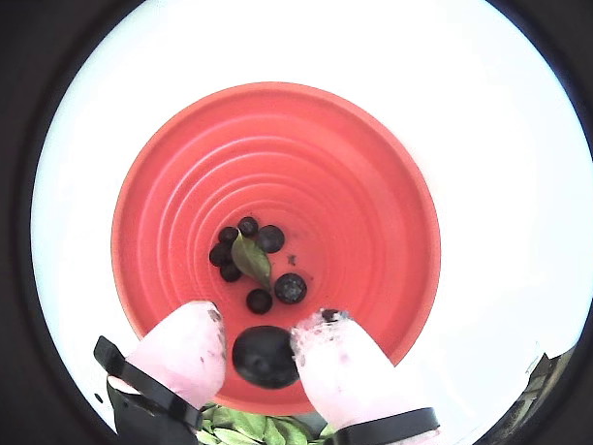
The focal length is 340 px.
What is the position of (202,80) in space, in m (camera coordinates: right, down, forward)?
(-0.058, -0.087, 0.209)

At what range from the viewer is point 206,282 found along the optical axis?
0.204 metres

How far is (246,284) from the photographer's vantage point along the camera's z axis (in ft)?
0.680

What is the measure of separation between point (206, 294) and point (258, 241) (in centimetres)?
4.6

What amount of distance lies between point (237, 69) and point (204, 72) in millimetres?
20

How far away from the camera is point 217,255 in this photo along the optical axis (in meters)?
0.205

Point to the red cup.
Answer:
(350, 186)

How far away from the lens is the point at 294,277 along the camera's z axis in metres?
0.197

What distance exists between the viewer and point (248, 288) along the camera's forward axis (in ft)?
0.678

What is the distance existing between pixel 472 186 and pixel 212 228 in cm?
16.0

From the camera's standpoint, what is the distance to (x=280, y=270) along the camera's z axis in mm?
216

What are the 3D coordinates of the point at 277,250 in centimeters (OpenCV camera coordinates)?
(-1.2, 1.8, 21.7)

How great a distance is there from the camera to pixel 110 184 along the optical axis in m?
0.199

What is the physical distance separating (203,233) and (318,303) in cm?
8.5

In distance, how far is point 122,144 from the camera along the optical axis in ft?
0.658
